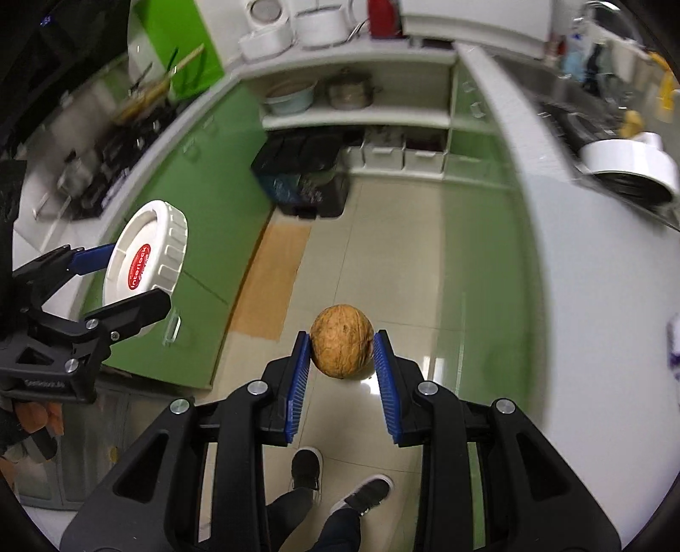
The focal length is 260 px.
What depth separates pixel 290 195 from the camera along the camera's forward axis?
4.010 ft

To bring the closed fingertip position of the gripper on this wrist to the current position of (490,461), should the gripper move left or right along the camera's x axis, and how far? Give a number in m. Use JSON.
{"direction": "right", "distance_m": 0.042}

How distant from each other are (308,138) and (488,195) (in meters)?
0.95

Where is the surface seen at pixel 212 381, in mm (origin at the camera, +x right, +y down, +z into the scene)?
(-595, 494, 1046)

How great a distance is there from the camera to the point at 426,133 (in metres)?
1.24

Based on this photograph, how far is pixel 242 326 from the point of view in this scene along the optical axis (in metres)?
1.15

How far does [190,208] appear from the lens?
0.81 meters

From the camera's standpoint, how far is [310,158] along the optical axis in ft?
3.42

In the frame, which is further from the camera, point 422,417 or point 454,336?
point 454,336

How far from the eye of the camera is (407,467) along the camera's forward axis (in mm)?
764

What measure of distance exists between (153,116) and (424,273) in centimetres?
136.5

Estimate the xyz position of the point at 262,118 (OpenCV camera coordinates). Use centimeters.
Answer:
(-39.6, -79.6, 111.7)

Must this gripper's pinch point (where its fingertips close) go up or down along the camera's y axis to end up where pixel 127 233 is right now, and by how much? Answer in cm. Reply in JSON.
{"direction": "up", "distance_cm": 6.8}

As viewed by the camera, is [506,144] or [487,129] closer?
[506,144]

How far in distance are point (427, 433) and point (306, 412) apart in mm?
1011

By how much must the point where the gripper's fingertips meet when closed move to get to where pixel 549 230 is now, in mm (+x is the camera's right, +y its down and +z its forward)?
(231, -86, 90)

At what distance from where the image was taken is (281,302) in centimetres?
117.2

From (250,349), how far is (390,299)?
65.1 centimetres

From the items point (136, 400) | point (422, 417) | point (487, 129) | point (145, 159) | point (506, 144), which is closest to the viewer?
point (422, 417)

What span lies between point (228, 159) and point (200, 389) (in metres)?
1.05

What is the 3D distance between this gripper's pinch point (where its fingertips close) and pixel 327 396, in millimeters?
931

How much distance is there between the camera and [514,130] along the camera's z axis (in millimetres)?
302

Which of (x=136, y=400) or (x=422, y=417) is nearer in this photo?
(x=422, y=417)

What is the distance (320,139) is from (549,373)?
121.2 centimetres

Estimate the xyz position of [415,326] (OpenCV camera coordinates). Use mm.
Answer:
(305, 207, 1020)

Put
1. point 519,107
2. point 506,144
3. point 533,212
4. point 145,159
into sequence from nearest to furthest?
point 533,212 → point 506,144 → point 519,107 → point 145,159

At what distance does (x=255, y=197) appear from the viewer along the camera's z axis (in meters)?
1.22
